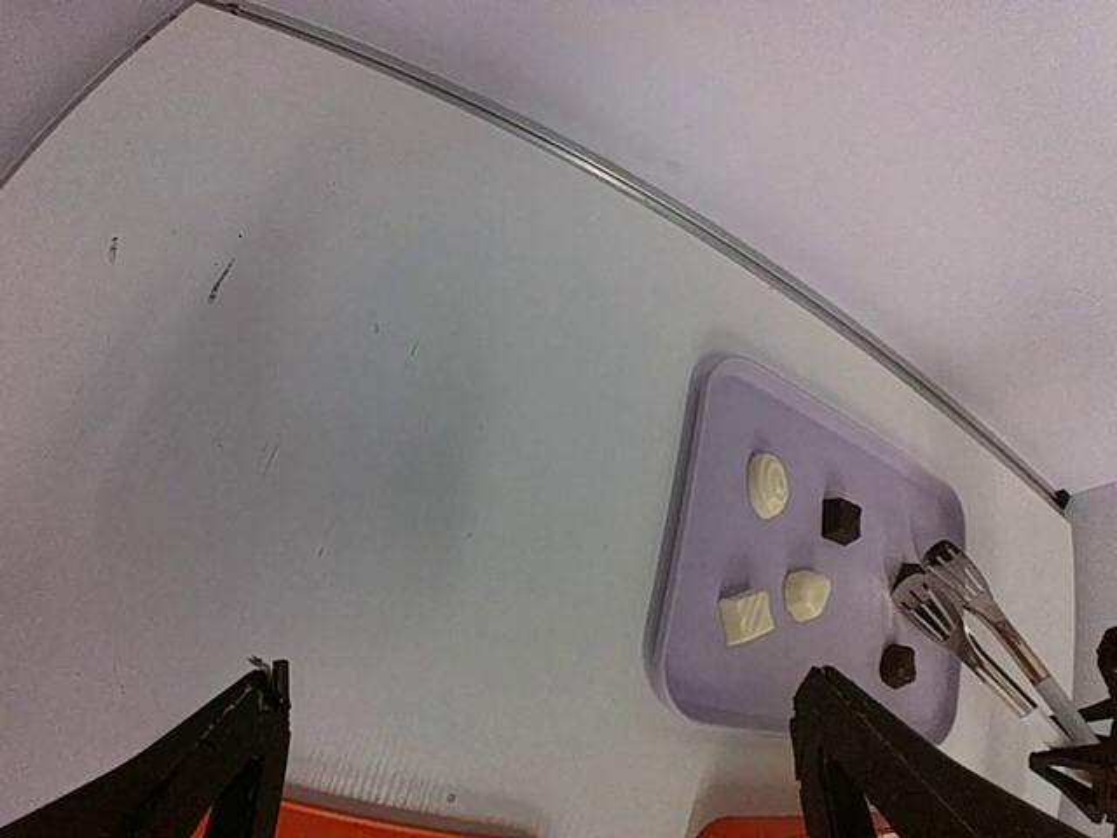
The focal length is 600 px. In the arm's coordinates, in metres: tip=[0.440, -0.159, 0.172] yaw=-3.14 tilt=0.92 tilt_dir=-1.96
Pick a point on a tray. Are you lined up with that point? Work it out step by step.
Tray: at (690, 576)
Going straight down, the gripper lands at: (368, 664)
Gap right in the picture ≈ 0.165 m
Gap up in the picture ≈ 0.045 m
Picture right, in the arm's axes = (cos(yaw), sin(yaw)) = (cos(-3.14), sin(-3.14)) = (-1.000, -0.002)
Picture up, in the arm's axes = (-sin(yaw), cos(yaw)) = (0.002, -1.000)
Move = gap right * picture right + gap up * picture up = 0.165 * (-1.000, -0.002) + 0.045 * (0.002, -1.000) = (-0.165, -0.045) m
Goal = tip + move = (0.440, -0.159) + (-0.165, -0.045) = (0.275, -0.204) m
Distance to move = sqrt((-0.165)^2 + (-0.045)^2) = 0.171 m
Lined up (within 0.02 m)? 0.171 >= 0.02, so no
